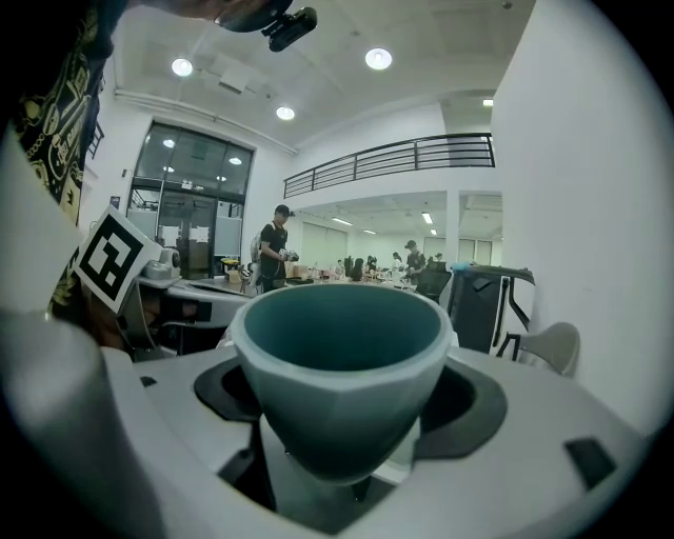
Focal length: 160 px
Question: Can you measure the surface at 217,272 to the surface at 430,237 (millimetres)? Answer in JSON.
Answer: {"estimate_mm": 7777}

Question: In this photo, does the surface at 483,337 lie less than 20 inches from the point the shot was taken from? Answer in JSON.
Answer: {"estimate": false}

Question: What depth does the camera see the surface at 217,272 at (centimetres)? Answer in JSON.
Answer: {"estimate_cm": 460.2}

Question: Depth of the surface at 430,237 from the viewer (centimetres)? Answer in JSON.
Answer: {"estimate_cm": 561.9}

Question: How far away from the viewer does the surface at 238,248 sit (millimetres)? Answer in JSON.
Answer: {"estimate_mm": 5083}

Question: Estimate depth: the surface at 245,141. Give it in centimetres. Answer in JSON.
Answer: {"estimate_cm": 413.4}

